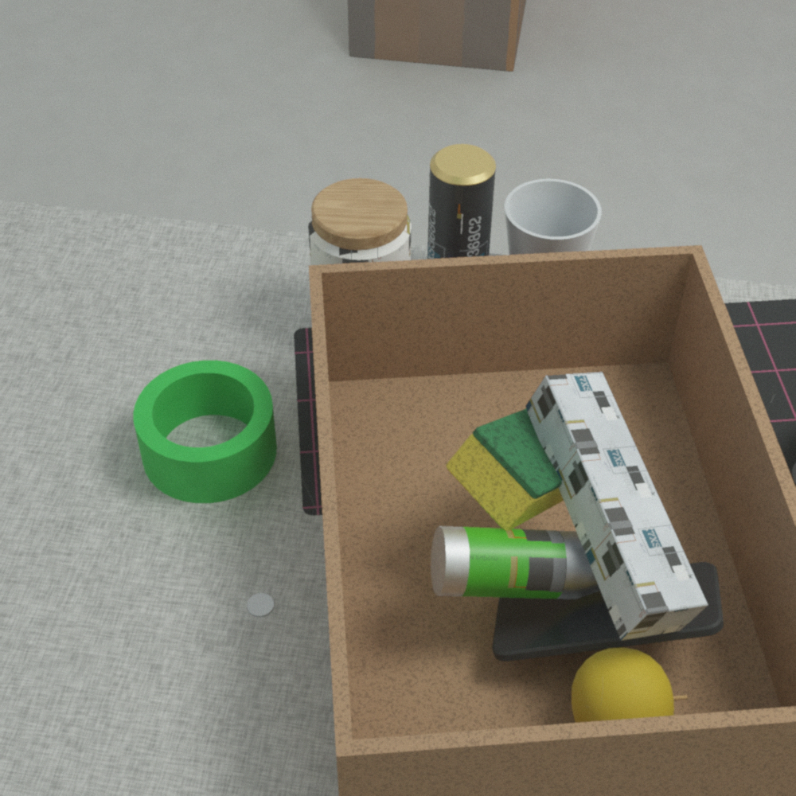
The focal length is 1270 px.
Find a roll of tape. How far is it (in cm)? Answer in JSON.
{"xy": [199, 399], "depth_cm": 99.1}
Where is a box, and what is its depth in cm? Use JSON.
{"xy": [614, 507], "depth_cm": 78.2}
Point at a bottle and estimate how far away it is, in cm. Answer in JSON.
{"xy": [510, 563], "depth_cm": 79.7}
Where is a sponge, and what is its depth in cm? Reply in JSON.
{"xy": [507, 470], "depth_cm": 80.2}
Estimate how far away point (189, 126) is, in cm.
246.8
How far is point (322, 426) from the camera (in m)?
0.837
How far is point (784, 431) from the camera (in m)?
0.997
